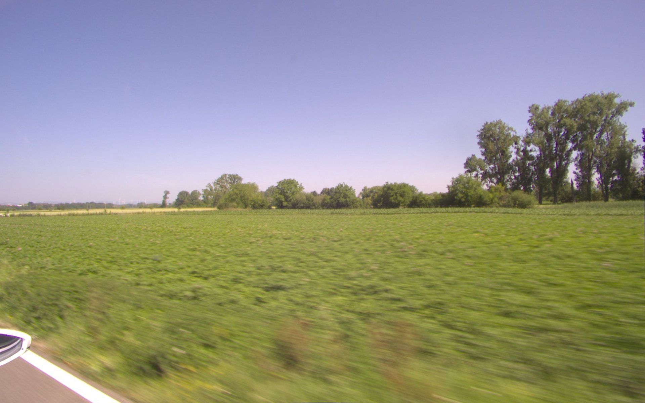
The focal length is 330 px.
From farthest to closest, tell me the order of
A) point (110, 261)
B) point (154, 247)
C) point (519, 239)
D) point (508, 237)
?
point (508, 237)
point (519, 239)
point (154, 247)
point (110, 261)

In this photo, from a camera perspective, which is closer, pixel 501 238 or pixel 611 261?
pixel 611 261

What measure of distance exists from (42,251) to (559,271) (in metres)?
16.2

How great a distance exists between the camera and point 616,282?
6.36 metres

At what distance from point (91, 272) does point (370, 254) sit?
8.16 meters

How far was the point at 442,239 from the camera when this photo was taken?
15318 millimetres

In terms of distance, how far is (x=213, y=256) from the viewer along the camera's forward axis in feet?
36.6

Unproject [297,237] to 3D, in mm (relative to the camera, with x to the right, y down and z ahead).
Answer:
(-1541, 1762, 20173)

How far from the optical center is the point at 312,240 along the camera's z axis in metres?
16.4

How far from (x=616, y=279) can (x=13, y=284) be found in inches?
434

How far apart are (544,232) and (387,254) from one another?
11.8 m

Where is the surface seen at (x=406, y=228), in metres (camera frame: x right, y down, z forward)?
(6.12, 1.45, 24.17)

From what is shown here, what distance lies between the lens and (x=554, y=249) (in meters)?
11.3

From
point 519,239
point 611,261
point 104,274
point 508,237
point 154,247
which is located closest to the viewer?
point 104,274

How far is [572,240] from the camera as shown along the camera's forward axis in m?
14.0

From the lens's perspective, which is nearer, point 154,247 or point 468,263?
point 468,263

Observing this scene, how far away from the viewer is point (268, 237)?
68.7 feet

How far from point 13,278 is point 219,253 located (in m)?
5.70

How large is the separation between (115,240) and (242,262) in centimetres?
1002

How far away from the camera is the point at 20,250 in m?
12.7

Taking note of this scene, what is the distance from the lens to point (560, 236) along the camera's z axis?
48.5ft

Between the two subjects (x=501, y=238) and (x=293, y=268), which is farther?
(x=501, y=238)

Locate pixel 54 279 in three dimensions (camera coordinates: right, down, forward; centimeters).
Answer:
(-436, 113, 537)
